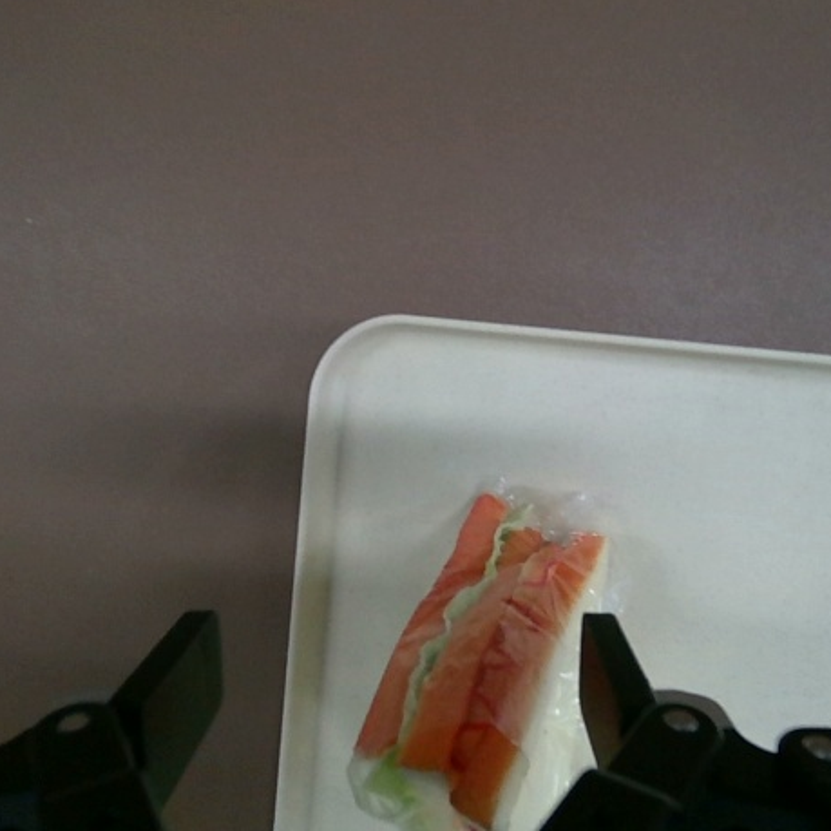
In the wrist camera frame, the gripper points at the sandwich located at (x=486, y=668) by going down.
